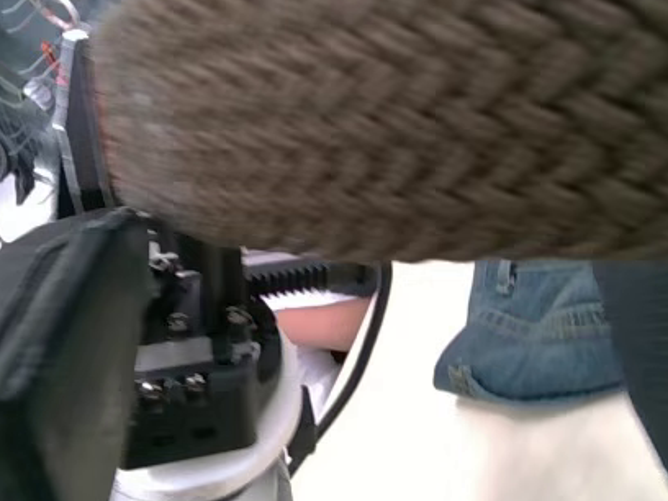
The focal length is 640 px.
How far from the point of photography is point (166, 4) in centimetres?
6.3

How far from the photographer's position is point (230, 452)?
0.558 feet

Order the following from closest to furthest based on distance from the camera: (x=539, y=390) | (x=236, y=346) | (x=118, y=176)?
1. (x=118, y=176)
2. (x=236, y=346)
3. (x=539, y=390)

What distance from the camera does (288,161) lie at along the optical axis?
64mm

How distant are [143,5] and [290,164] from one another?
0.02 m

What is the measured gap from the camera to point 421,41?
2.15 inches

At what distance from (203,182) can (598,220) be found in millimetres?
41

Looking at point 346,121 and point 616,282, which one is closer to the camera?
point 346,121

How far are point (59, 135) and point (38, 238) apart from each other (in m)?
0.06

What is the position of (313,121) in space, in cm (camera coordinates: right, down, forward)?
(-0.2, -1.2, 6.0)

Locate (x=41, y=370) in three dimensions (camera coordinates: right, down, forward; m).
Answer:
(-0.027, 0.011, 0.059)

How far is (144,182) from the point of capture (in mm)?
75

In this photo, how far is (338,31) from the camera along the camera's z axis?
0.06 metres

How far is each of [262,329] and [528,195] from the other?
0.379 ft

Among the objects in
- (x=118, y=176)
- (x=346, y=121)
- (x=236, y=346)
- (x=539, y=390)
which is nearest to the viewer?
(x=346, y=121)

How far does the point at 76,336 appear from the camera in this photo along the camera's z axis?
0.07m

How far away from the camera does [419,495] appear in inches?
16.56

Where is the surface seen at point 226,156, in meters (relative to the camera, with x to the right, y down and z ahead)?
(-0.011, -0.010, 0.067)

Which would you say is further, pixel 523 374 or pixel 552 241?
pixel 523 374

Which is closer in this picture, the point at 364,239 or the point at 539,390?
the point at 364,239

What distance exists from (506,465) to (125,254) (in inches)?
13.15

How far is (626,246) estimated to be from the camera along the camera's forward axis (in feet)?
0.20
